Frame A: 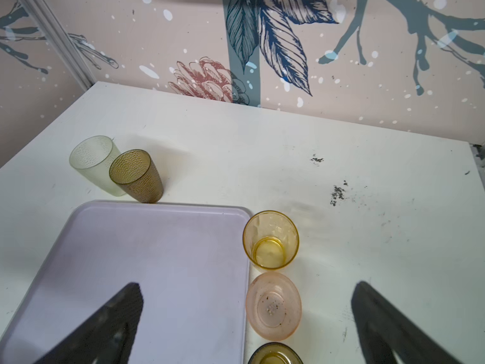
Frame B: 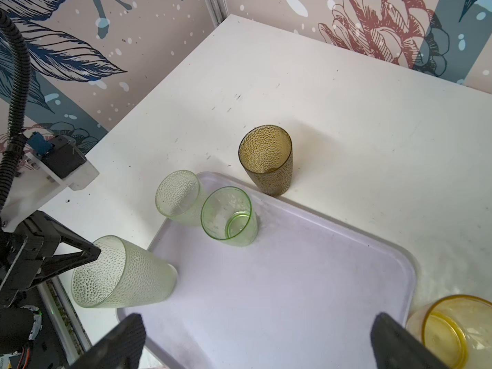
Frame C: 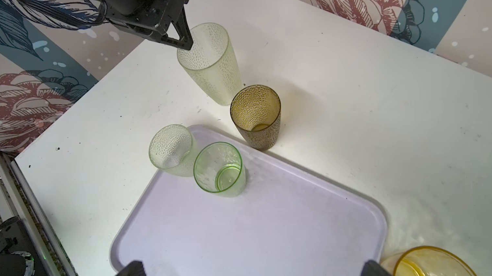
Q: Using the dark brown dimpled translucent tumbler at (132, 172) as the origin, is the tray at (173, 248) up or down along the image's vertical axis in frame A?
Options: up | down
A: down
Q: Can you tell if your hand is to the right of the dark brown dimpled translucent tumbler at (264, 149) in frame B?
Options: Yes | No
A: No
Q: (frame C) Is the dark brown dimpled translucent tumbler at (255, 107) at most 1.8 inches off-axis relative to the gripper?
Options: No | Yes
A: Yes
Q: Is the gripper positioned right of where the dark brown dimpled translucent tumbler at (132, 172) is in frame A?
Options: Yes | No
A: Yes
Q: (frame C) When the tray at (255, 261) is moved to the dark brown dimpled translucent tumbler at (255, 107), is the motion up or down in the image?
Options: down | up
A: up
